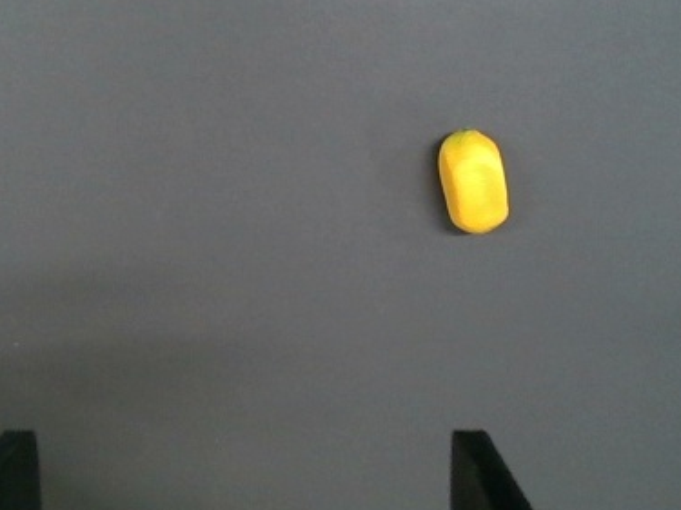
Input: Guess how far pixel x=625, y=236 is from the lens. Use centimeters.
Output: 60.1 cm.
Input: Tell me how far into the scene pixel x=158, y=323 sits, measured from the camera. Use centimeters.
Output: 57.3 cm.
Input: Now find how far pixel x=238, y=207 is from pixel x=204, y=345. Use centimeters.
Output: 12.1 cm.
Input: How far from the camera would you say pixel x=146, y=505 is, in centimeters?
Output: 61.5 cm.
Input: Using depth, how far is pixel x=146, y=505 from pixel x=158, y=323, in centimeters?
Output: 16.9 cm.
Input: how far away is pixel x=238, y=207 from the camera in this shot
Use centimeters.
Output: 55.5 cm.
